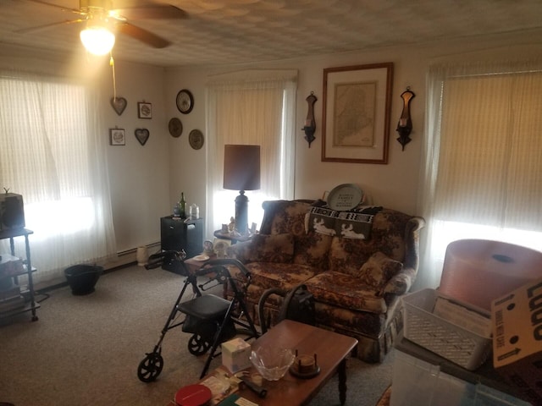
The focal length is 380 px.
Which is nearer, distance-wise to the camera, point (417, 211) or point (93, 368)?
point (93, 368)

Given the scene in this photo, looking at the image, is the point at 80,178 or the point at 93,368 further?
the point at 80,178

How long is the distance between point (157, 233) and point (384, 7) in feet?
13.7

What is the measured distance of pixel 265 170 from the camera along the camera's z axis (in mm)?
4496

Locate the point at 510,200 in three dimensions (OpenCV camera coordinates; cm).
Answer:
(197, -2, 313)

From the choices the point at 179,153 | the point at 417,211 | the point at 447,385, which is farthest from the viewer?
the point at 179,153

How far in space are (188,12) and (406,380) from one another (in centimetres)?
248

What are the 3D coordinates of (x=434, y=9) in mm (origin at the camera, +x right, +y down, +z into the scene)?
(1066, -1259, 2467)

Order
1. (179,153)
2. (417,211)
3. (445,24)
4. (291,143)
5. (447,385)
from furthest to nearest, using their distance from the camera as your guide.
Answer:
(179,153) > (291,143) > (417,211) > (445,24) > (447,385)

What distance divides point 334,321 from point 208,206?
259cm

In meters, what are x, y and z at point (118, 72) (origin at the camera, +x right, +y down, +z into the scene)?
(-1.87, -1.60, 4.64)

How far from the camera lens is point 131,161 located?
495 cm

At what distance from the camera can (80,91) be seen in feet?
13.9

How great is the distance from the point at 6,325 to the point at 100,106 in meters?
2.48

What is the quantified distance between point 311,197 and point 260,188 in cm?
64

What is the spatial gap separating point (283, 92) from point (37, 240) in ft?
10.2

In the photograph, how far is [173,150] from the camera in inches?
213

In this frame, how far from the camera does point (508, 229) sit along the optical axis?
3.19 m

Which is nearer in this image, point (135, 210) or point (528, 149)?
point (528, 149)

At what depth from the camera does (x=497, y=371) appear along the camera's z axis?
2.91ft

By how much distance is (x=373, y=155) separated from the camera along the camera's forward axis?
3820mm

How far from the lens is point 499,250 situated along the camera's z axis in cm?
112

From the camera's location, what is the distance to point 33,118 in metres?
3.84
